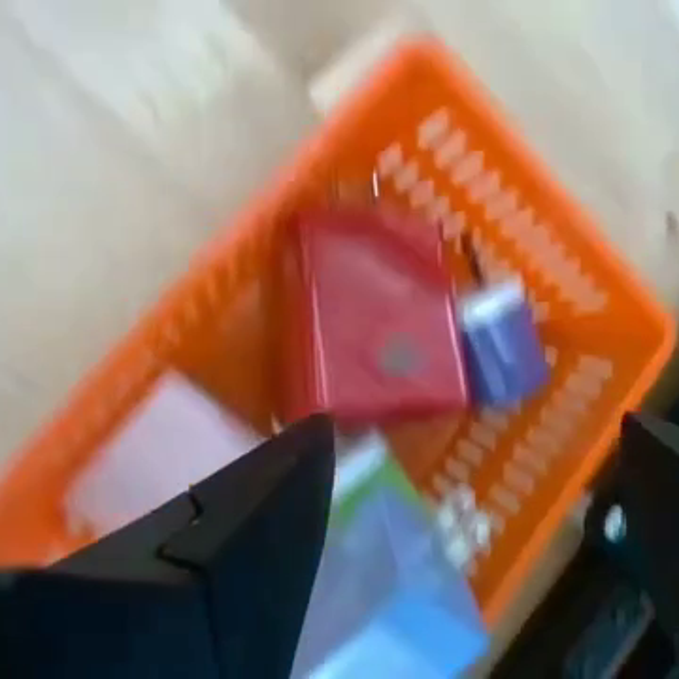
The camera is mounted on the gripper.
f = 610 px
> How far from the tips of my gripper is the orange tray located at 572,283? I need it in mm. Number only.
89
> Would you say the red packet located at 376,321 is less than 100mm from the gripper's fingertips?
yes
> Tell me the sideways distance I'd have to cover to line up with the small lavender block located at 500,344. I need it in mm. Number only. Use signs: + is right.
+11
